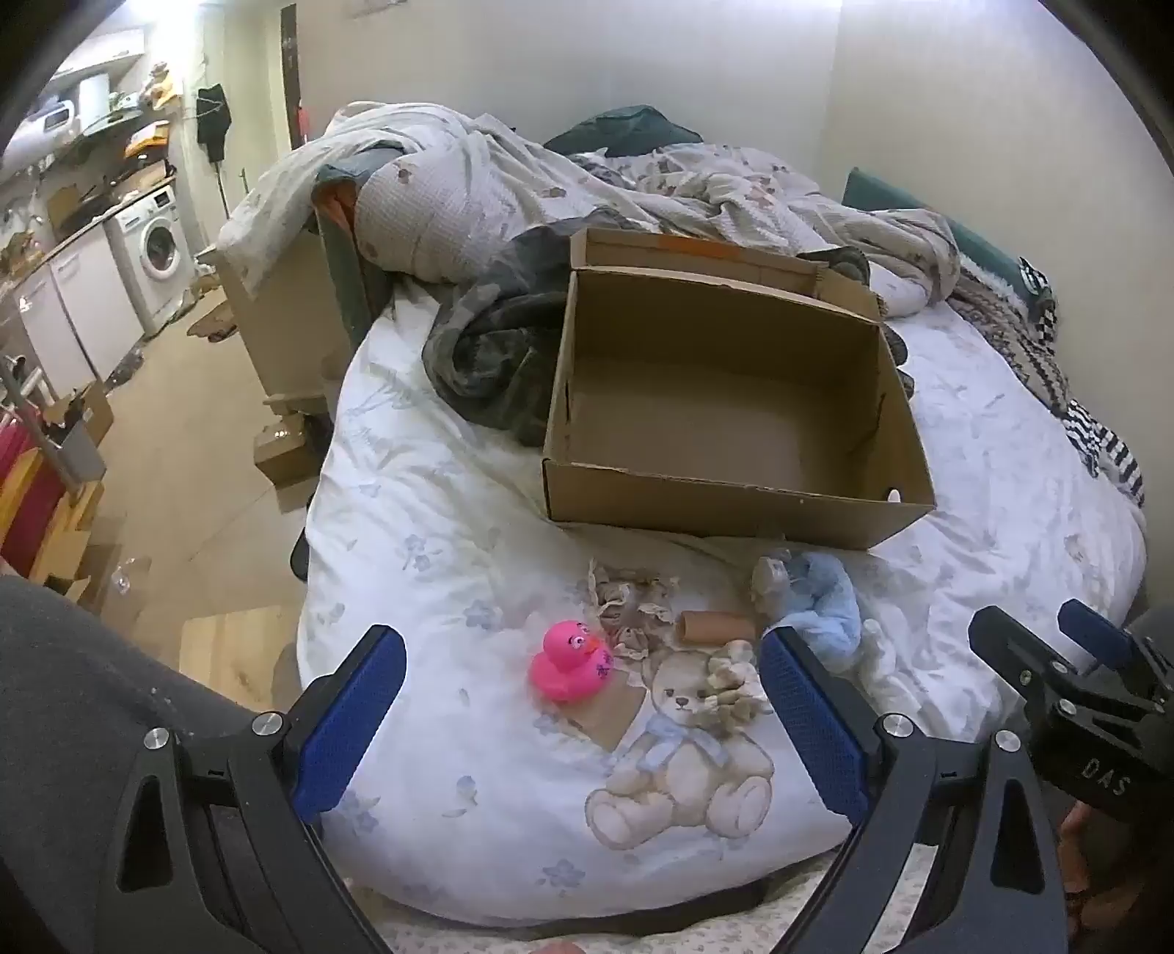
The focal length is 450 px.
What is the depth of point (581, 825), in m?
0.204
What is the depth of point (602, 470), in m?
0.258
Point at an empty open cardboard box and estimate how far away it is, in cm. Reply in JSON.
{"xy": [734, 506], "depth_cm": 28.2}
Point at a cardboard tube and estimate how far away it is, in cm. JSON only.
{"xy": [715, 627], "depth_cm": 28.0}
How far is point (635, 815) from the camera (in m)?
0.207
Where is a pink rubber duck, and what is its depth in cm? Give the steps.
Pixel: (569, 663)
Edge pixels: (539, 651), (606, 680)
Span in the image = sqrt((606 - 539)^2 + (680 - 651)^2) = 73 px
Physical span: about 4.1 cm
Depth = focal length * physical span / span in the image = 450 * 4.1 / 73 = 25.3 cm
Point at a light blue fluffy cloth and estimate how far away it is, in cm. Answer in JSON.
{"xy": [829, 598], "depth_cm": 26.0}
